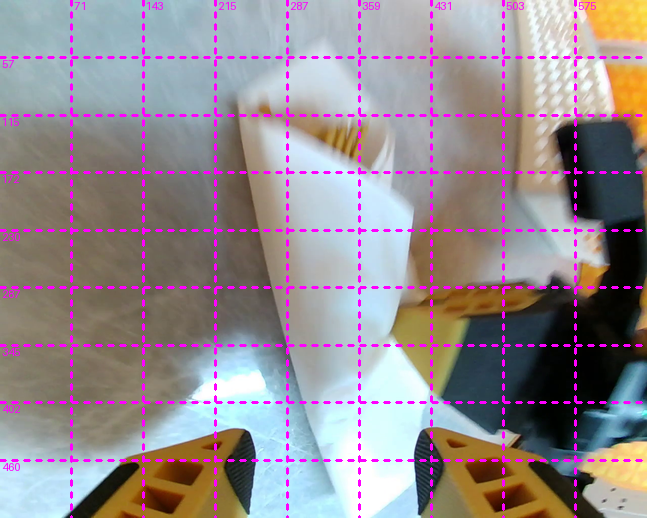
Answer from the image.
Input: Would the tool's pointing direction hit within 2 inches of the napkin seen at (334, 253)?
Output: Yes
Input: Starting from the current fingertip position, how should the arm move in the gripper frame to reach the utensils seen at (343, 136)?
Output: 0.6 inches to the right, 2.8 inches up and 2.8 inches forward
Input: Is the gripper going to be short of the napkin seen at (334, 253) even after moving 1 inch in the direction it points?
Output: Yes
